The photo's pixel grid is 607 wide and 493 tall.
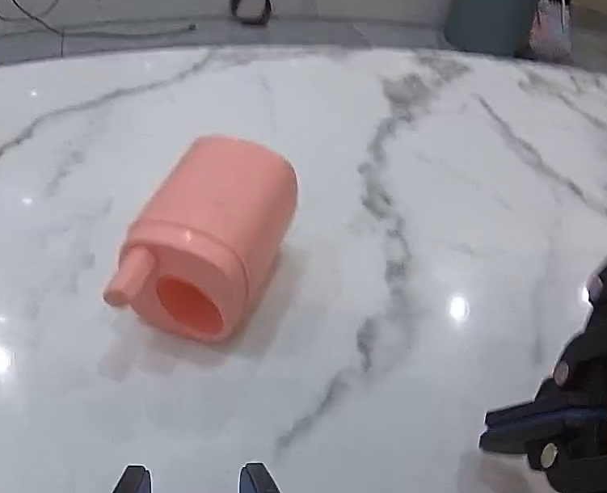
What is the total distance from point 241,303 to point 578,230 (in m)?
0.236

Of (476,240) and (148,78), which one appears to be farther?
(148,78)

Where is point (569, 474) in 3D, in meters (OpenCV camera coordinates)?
(0.074, 0.057, 0.142)

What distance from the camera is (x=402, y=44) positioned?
163.3 centimetres

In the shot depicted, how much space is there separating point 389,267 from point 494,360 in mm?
69

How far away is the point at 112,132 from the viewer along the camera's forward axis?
35.5 cm

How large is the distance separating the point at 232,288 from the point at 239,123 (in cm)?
18.7

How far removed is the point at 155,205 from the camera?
226mm

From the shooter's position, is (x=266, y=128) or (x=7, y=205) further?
(x=266, y=128)

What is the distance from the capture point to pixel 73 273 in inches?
10.31

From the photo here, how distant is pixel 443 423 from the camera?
0.232m

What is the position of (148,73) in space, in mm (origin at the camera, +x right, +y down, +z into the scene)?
(-109, -128, 419)

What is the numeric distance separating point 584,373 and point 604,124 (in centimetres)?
40.6

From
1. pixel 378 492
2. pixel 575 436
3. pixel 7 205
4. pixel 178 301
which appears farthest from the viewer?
pixel 7 205

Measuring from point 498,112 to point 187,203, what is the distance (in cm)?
31.5

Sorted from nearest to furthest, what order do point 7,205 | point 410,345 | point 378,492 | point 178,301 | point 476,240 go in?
1. point 378,492
2. point 178,301
3. point 410,345
4. point 7,205
5. point 476,240

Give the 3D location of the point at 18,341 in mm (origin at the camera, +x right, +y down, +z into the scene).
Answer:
(-118, 38, 229)

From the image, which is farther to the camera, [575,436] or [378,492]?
[378,492]

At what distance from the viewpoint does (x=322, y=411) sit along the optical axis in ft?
0.745

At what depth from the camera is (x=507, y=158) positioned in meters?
0.400

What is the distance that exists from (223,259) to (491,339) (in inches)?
5.34

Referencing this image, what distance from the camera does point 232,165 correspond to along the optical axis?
0.246 m

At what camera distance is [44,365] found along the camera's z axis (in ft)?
0.730
